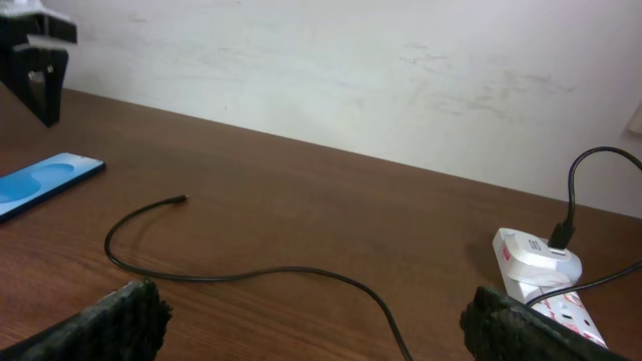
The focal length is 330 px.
the point at column 71, row 98 depth value (centimetres): 68.6
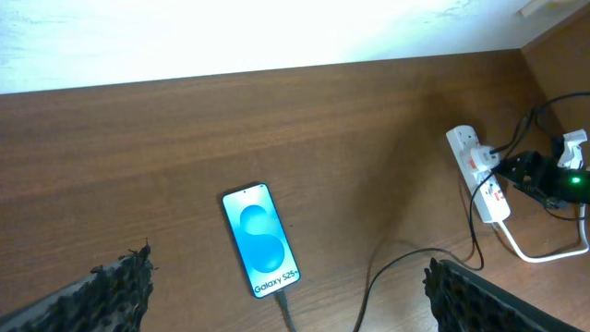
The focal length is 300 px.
the point at column 507, row 85 depth value (centimetres): 78.5
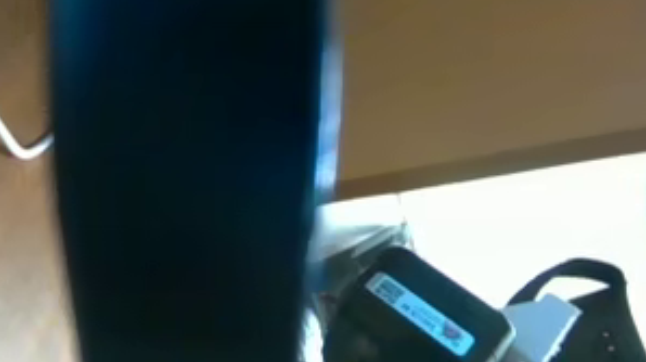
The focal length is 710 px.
the point at column 419, row 33 depth value (centimetres): 87.0
